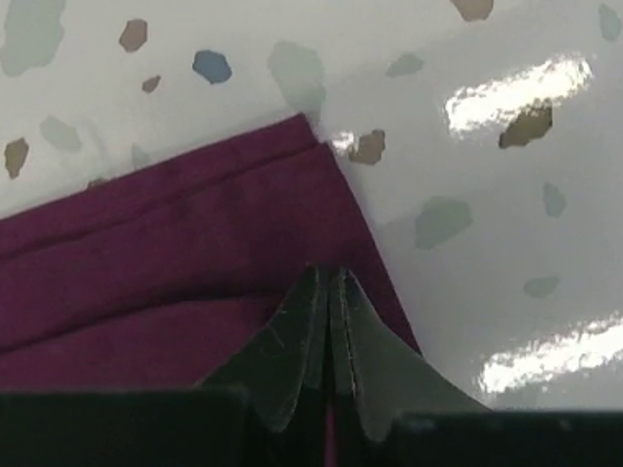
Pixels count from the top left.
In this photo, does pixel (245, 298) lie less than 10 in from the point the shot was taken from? Yes
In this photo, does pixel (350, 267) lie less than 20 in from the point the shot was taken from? Yes
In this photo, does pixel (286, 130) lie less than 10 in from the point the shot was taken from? Yes
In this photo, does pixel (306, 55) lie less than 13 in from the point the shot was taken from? Yes
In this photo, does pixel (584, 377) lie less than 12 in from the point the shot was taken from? Yes
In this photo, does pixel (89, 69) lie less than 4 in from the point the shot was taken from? No
